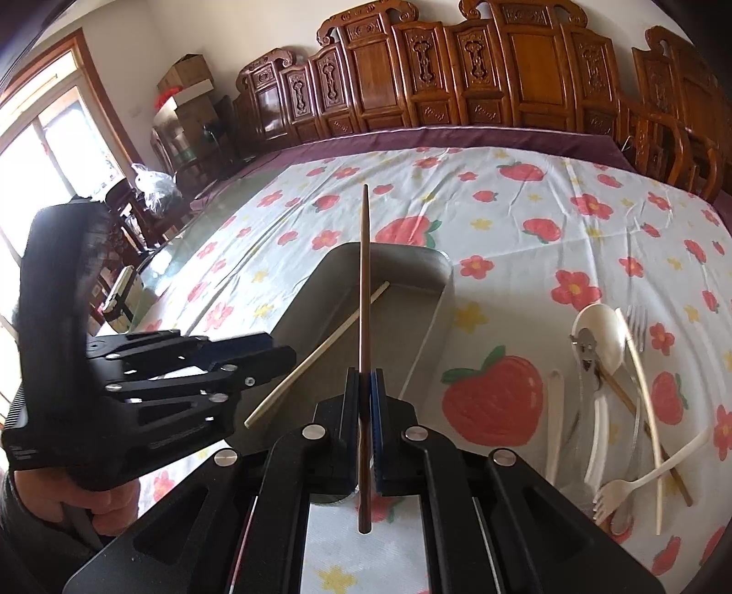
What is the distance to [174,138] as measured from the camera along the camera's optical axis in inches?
50.71

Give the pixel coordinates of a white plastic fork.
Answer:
(619, 491)

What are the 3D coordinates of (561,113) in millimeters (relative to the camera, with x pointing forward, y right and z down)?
(659, 733, -726)

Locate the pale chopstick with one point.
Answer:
[320, 352]

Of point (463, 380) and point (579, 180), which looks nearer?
point (463, 380)

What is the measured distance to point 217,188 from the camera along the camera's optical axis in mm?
1241

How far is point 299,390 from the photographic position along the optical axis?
0.781 feet

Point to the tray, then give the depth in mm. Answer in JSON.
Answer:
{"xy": [439, 274], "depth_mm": 238}

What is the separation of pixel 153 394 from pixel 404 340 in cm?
19.4

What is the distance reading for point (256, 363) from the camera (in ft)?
0.473

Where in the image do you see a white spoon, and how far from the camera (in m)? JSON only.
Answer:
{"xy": [600, 334], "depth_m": 0.166}

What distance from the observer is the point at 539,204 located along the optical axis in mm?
307

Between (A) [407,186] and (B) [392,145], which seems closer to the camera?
(A) [407,186]

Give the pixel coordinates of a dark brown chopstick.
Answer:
(364, 283)

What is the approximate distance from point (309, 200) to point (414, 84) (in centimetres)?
89.2

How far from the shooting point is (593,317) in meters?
0.169

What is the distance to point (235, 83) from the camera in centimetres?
124.5

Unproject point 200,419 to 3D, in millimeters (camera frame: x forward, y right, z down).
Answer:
(88, -62, 42)

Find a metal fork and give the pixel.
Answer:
(637,327)

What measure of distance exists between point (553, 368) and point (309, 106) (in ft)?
5.095

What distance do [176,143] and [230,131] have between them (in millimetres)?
383

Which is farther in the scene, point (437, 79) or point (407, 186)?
point (437, 79)

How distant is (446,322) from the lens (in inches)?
8.66
